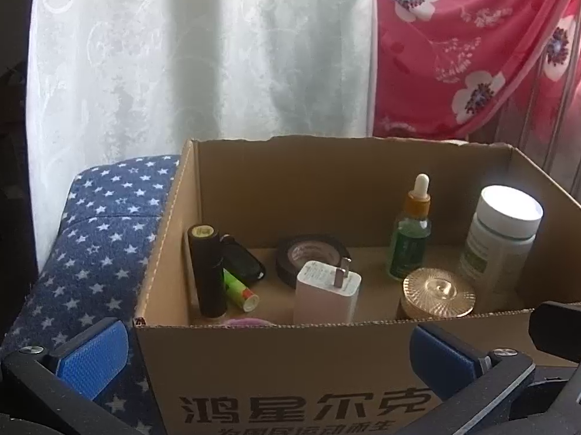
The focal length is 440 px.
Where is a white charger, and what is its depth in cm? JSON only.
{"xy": [327, 290], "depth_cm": 28.7}
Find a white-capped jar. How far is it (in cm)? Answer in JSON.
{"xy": [507, 216], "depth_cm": 26.6}
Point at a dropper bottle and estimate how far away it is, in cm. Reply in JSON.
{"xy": [412, 227], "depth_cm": 34.1}
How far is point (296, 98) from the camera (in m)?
1.139
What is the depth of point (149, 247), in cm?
40.0
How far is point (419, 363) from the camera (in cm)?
11.9
